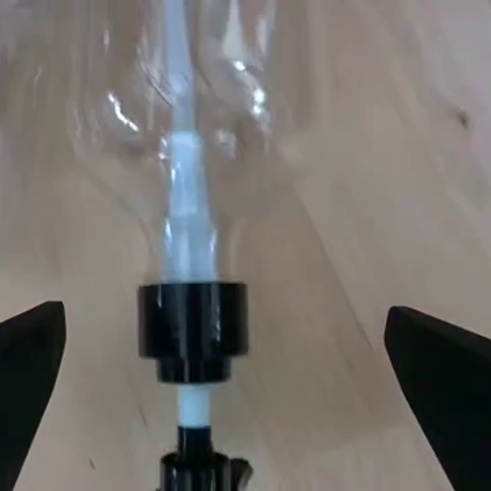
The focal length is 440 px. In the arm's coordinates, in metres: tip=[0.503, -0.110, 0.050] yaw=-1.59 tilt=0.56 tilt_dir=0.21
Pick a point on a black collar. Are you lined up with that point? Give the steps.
Black collar: pixel (194, 329)
Spot straight below the gripper: (230, 327)
Gap right in the image ≈ -0.010 m
Gap up in the image ≈ 0.000 m
Image right, in the arm's axes = (cos(yaw), sin(yaw)) = (cos(-1.59), sin(-1.59)) = (-0.019, -1.000)
Image up, in the arm's axes = (-sin(yaw), cos(yaw)) = (1.000, -0.019)
Move = gap right * image right + gap up * image up = -0.010 * (-0.019, -1.000) + 0.000 * (1.000, -0.019) = (0.000, 0.010) m
Target = tip + move = (0.503, -0.110) + (0.000, 0.010) = (0.503, -0.100) m
Distance to move = sqrt(0.000^2 + 0.010^2) = 0.010 m
Lined up (within 0.02 m)? 0.010 < 0.02, so yes
